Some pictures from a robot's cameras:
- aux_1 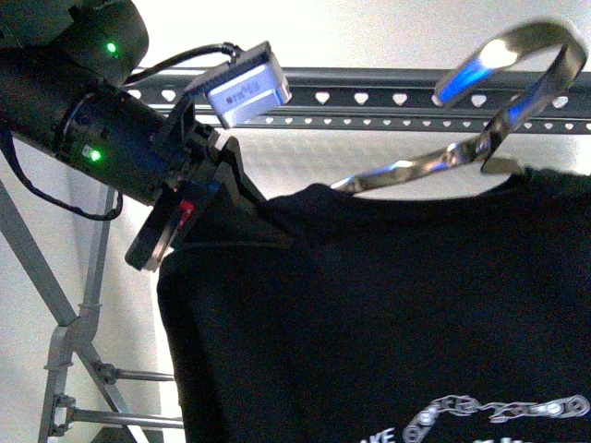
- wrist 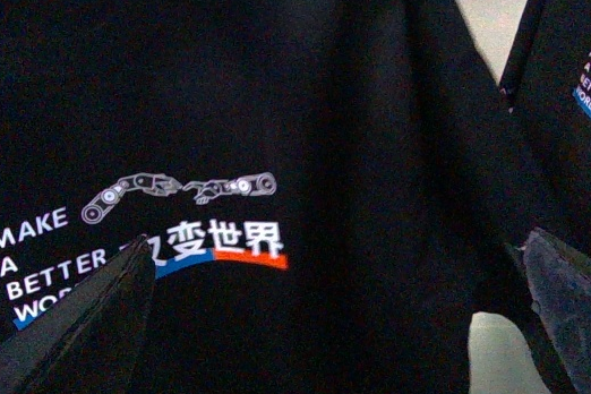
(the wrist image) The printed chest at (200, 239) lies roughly 0.234 m from the fingertips.
